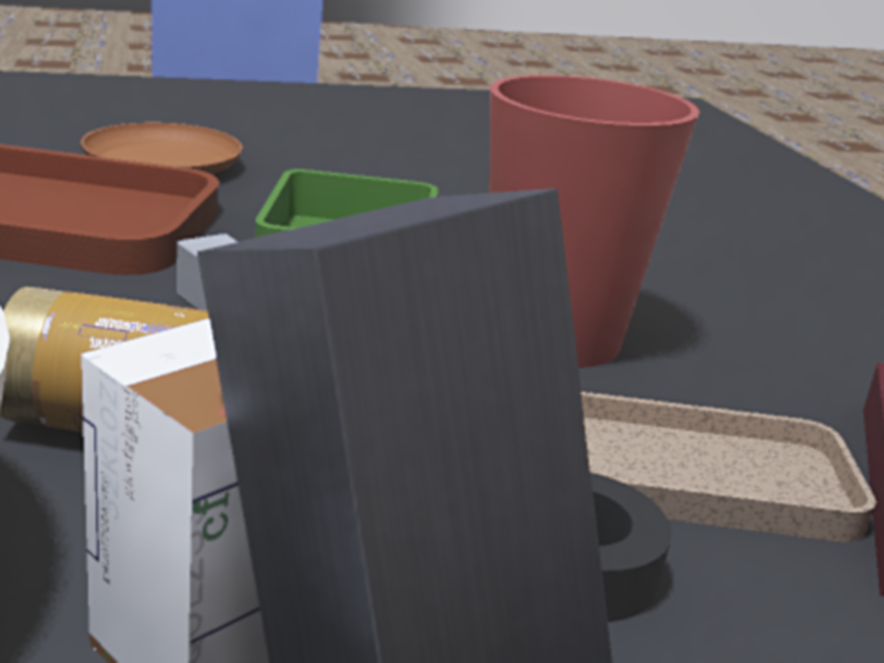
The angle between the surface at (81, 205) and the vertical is 90°.
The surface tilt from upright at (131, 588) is 0°.
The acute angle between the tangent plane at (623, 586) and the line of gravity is 0°.
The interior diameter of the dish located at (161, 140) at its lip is 3.8 inches.
